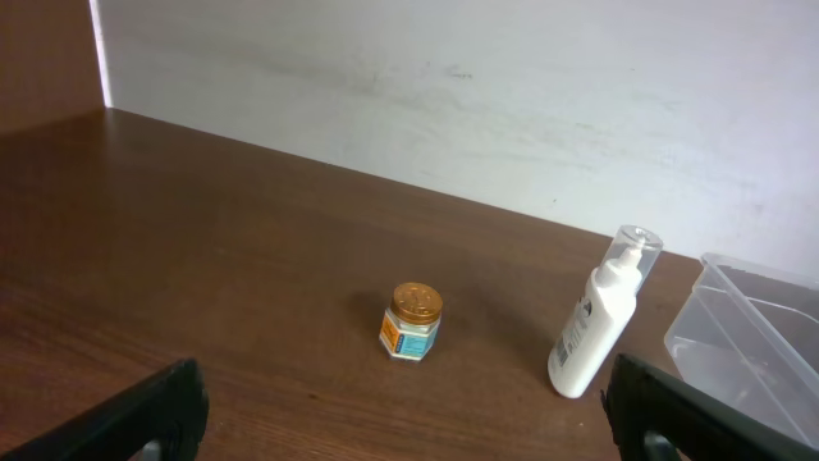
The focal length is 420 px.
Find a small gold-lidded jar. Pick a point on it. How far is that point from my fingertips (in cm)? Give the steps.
Where the fingertips would meet: at (407, 378), depth ~ 9.5 cm
Small gold-lidded jar: at (411, 322), depth ~ 30.2 cm
Ahead = object depth - fingertip depth = 30.2 - 9.5 = 20.7 cm
Right of the fingertips ~ 0.1 cm
Down from the fingertips ~ 3.2 cm
Total distance = sqrt(ahead**2 + right**2 + down**2) = sqrt(20.7**2 + 0.1**2 + 3.2**2) = 20.9 cm
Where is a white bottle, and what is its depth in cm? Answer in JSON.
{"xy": [604, 309], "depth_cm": 28.1}
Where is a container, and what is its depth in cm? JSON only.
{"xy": [744, 333], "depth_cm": 30.7}
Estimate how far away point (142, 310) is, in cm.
31.5
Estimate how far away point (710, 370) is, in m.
0.336
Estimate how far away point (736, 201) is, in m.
0.570
